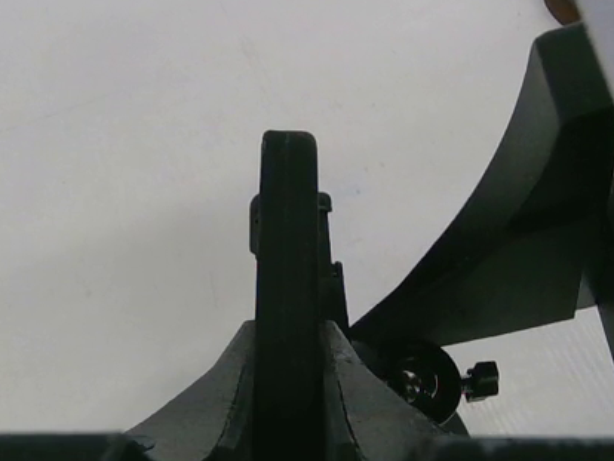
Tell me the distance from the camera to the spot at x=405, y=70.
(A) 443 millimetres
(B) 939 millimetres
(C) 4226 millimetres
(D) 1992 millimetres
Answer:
(A)
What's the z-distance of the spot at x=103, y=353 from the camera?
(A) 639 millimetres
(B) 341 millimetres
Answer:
(B)
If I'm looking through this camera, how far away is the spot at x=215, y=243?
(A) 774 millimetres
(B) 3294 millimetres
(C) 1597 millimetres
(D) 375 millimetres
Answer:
(D)
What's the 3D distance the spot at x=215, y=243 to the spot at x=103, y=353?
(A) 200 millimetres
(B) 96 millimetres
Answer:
(B)
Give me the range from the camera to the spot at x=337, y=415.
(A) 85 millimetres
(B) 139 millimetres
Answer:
(A)
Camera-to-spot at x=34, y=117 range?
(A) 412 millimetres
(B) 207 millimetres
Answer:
(A)
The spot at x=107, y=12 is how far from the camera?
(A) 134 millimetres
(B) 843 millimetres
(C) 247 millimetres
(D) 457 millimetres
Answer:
(D)
